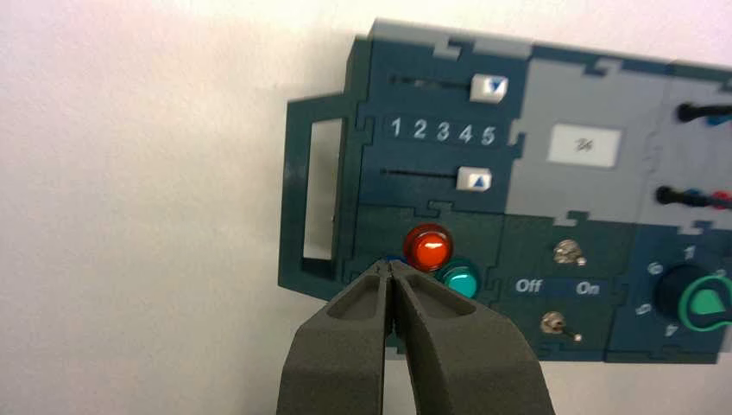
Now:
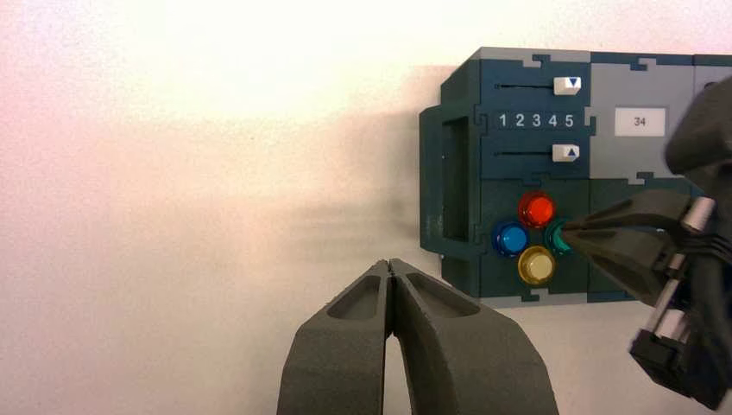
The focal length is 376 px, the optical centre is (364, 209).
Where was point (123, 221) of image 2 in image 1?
[110, 162]
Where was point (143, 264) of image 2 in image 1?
[132, 217]
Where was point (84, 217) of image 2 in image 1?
[62, 150]
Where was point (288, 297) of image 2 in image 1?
hidden
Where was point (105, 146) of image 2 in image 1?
[94, 64]
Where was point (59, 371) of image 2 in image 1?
[25, 322]
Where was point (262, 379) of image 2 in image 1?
[257, 360]
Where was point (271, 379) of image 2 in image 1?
[266, 361]
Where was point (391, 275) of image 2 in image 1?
on the gripper
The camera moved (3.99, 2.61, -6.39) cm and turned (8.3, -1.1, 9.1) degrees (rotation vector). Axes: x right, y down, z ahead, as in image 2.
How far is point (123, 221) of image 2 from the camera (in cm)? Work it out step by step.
Same point in image 1: (110, 162)
Lens distortion: small
With the camera's turn undone = (110, 162) rotated by (-8.3, 1.1, -9.1) degrees = (120, 256)
Shift in y = 256 - 221 = 35 px
Pixels from centre = 256 - 209 = 47 px
Depth = (focal length * move down - pixels from centre * move ahead) / shift = (376 * 2.61 - 47 * (-6.39)) / 35 = (981.36 - (-300.33)) / 35 = 1281.69 / 35 = 36.6 cm
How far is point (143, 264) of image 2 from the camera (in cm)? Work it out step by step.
Same point in image 1: (132, 217)
Lens distortion: small
With the camera's turn undone = (132, 217) rotated by (-8.3, 1.1, -9.1) degrees = (146, 308)
Shift in y = 308 - 264 = 44 px
Pixels from centre = 308 - 209 = 99 px
Depth = (focal length * move down - pixels from centre * move ahead) / shift = (376 * 2.61 - 99 * (-6.39)) / 44 = (981.36 - (-632.61)) / 44 = 1613.97 / 44 = 36.7 cm
